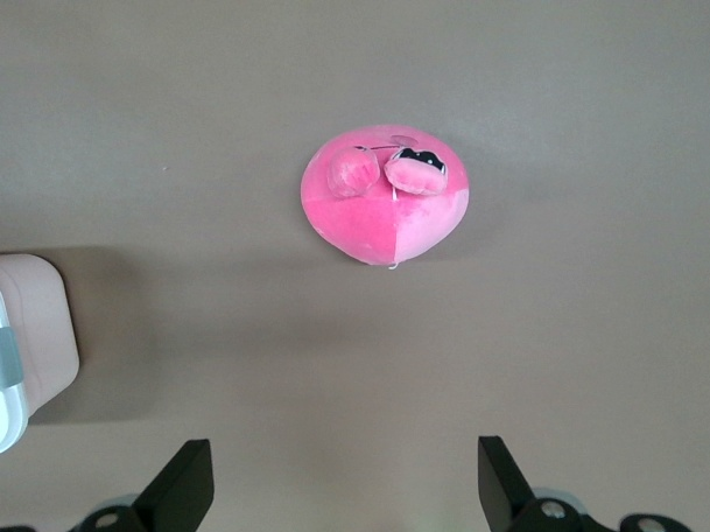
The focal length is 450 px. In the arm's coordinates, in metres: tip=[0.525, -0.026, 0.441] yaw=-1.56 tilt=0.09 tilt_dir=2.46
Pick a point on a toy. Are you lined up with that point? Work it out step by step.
Toy: at (385, 189)
Where the gripper would land: (384, 265)
Offset right in the picture ≈ 0.006 m
Offset up in the picture ≈ 0.095 m
Picture right, in the arm's axes = (cos(yaw), sin(yaw)) = (cos(-1.56), sin(-1.56)) = (0.011, -1.000)
Picture up, in the arm's axes = (-sin(yaw), cos(yaw)) = (1.000, 0.011)
Move = offset right × picture right + offset up × picture up = 0.006 × (0.011, -1.000) + 0.095 × (1.000, 0.011) = (0.095, -0.005) m
Target = tip + move = (0.525, -0.026) + (0.095, -0.005) = (0.620, -0.031) m
Length of the move = √(0.095² + (-0.005)²) = 0.095 m
Lined up (within 0.02 m)? 0.095 ≥ 0.02, so no
